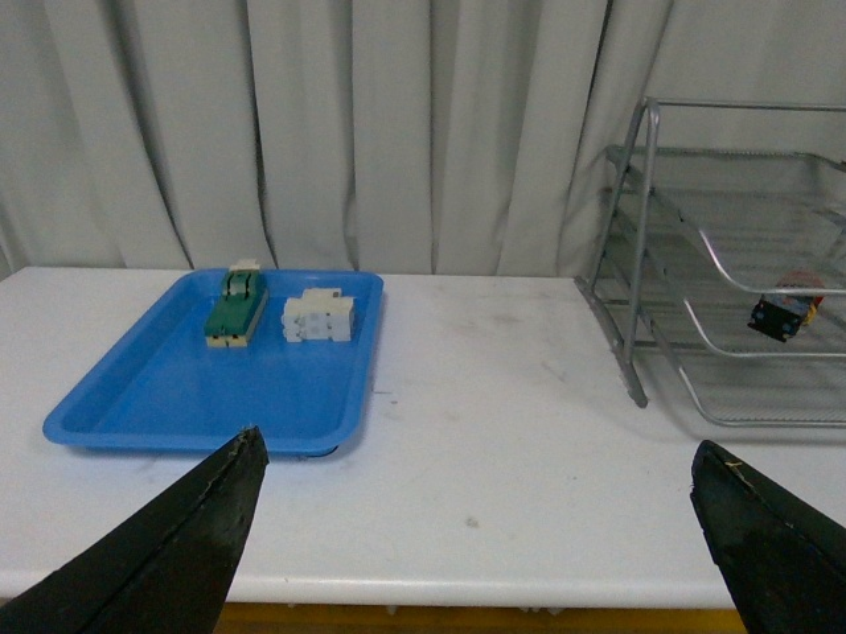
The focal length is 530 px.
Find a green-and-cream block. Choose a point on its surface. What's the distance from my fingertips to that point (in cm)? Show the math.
Where the fingertips would meet: pixel (468, 436), depth ≈ 10.2 cm
Green-and-cream block: pixel (235, 308), depth ≈ 60.9 cm
Forward = object depth - fingertip depth = 60.9 - 10.2 = 50.7 cm
Right of the fingertips ≈ -22.5 cm
Down from the fingertips ≈ -4.0 cm
Straight-line distance = √(forward² + right² + down²) = √(50.7² + (-22.5)² + (-4.0)²) = 55.6 cm
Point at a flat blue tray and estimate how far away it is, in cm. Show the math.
Pixel: (173, 398)
Opposite edges: (103, 357), (371, 365)
Apparent span = √((371 - 103)² + (365 - 357)²) = 268 px
Physical span ≈ 26.7 cm
Depth = focal length · physical span / apparent span = 530 · 26.7 / 268 = 52.8 cm
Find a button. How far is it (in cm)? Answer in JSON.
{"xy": [787, 313], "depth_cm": 46.1}
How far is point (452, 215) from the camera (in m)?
0.687
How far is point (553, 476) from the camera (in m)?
0.439
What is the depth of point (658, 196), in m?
0.489
